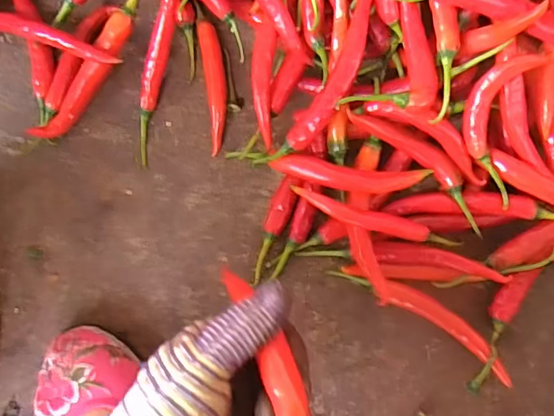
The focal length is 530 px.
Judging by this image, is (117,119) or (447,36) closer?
(447,36)

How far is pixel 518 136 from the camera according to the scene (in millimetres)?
378

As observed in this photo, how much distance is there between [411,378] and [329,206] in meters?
0.152

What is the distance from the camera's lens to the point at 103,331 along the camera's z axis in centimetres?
41.5

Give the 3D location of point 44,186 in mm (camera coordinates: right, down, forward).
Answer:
(-188, -18, 428)

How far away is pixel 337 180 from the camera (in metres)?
0.386

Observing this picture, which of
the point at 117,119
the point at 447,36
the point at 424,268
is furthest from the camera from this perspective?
the point at 117,119

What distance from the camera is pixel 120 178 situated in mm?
429

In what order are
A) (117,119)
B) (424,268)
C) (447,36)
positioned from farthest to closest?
(117,119)
(424,268)
(447,36)

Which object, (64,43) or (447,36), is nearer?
(447,36)

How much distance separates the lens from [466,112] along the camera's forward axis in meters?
0.375

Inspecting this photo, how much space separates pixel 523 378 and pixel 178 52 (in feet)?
1.219

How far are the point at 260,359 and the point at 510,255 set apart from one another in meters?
0.223

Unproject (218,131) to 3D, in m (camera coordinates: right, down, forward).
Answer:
(-0.046, -0.060, 0.418)

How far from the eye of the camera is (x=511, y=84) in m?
0.367

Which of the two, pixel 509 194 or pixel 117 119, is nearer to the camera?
pixel 509 194

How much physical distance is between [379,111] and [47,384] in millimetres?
312

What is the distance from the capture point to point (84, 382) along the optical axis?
37.8 centimetres

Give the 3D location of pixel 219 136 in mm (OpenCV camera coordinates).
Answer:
(-46, -57, 420)

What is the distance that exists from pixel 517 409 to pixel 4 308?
41.1cm

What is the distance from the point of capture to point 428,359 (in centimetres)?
41.0

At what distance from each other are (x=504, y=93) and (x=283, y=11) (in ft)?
0.544

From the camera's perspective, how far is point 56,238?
0.423m
